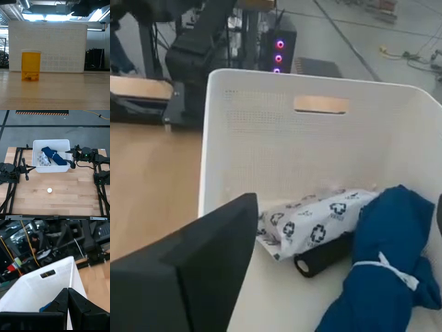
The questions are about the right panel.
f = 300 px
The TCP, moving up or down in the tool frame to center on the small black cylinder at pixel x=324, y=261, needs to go 203 mm down.
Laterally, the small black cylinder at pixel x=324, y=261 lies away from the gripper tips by 3 mm to the left.
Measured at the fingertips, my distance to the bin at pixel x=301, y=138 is 321 mm.
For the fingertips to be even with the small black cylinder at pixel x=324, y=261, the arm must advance 233 mm.
